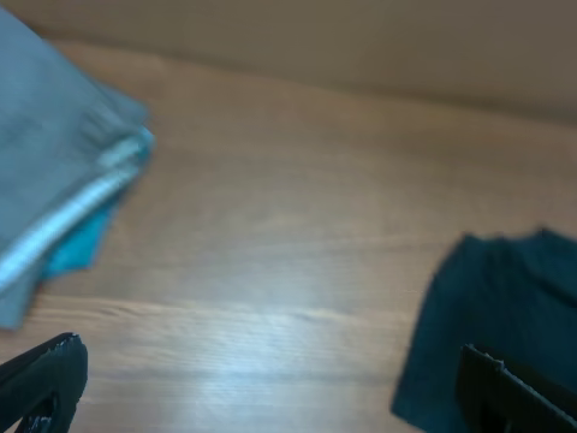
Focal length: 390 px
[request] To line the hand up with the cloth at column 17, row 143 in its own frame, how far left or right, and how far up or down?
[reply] It's 25.8 cm to the left and 3.3 cm down in the gripper's frame.
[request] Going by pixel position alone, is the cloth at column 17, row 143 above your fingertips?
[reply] Yes.
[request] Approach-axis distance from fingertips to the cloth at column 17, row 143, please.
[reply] 31.1 cm along the approach axis.
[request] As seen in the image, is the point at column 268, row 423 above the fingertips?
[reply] No.
